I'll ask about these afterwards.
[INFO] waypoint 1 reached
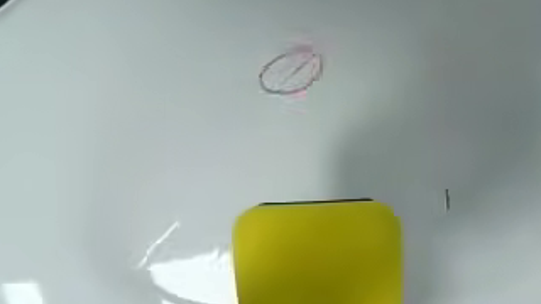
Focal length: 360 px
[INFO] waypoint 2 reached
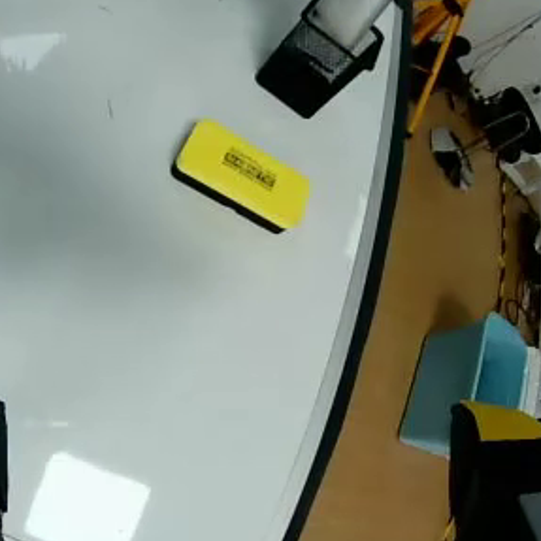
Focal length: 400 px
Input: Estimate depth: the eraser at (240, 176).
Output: 306 millimetres from the camera.
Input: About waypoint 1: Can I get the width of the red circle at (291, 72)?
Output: That'd be about 34 millimetres.
